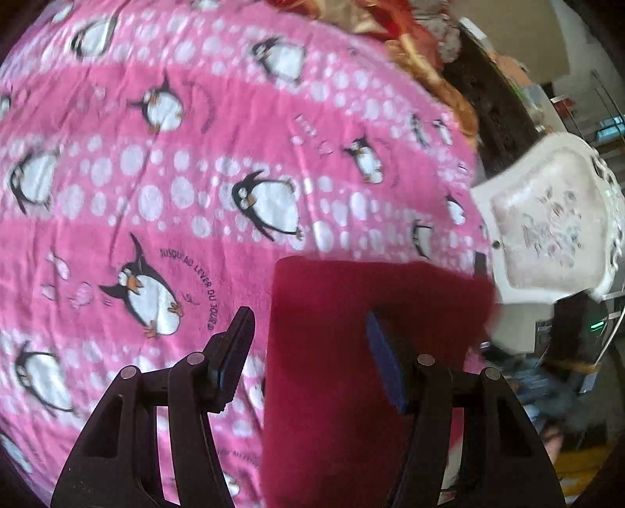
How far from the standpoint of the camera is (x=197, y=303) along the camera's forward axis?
0.134 metres

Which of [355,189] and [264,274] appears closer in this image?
[264,274]

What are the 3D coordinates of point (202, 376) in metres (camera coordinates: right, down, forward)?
(-0.037, 0.041, 0.070)

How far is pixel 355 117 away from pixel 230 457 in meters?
0.305

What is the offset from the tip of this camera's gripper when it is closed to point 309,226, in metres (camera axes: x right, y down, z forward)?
(0.001, -0.058, 0.052)

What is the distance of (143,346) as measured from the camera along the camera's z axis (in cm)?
11.1

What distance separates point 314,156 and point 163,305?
16.0cm

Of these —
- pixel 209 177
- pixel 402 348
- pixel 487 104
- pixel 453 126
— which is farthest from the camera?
pixel 487 104

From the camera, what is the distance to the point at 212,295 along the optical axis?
0.459 feet

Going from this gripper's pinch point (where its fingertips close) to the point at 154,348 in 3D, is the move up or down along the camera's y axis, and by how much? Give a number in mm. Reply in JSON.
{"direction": "down", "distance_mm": 20}

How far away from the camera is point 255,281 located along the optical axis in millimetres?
156

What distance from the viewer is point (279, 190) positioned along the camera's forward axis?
0.173 m

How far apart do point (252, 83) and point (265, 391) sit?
23.5 cm

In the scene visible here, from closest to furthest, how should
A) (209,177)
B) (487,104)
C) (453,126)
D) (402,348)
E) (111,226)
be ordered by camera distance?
(402,348)
(111,226)
(209,177)
(453,126)
(487,104)

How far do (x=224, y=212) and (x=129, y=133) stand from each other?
96mm

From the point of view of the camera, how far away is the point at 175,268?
5.14 inches

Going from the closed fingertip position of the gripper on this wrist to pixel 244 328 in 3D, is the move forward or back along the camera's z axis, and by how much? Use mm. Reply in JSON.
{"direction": "back", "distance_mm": 30}

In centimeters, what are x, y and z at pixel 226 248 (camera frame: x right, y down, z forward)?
(-5.3, -0.5, 14.9)

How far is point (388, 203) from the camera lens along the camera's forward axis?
0.227 meters

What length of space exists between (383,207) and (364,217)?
2.9 cm

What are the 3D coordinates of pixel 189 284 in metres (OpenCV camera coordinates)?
(-0.073, 0.017, 0.134)

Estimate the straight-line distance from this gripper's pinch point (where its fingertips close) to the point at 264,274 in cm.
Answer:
4.7

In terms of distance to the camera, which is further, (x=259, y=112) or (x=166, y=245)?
(x=259, y=112)

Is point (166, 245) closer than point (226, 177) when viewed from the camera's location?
Yes

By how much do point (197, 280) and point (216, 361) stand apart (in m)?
0.074

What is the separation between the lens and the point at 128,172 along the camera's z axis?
11.8 centimetres

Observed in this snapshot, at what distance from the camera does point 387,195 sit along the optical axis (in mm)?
228
